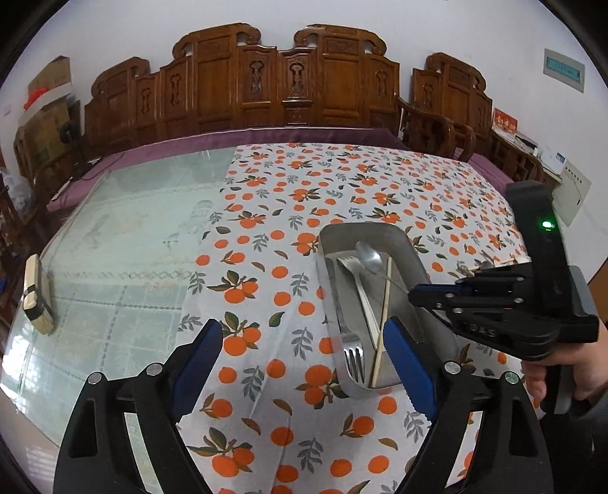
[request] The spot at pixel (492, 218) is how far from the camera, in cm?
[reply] ~45 centimetres.
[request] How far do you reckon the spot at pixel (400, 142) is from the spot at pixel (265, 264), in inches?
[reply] ~43 inches.
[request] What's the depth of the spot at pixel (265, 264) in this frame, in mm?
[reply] ~323 millimetres.
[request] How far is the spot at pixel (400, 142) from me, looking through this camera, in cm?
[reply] ~103 centimetres.
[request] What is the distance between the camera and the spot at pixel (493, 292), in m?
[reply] ~0.16 metres.
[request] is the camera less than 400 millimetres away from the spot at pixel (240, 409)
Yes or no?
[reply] Yes.
